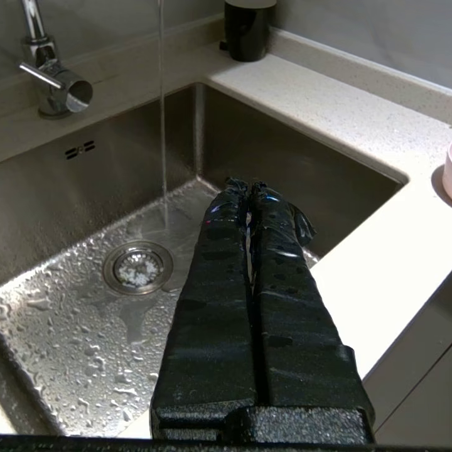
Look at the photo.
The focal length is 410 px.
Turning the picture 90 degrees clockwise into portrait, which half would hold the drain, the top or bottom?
top
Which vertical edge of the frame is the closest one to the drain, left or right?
left
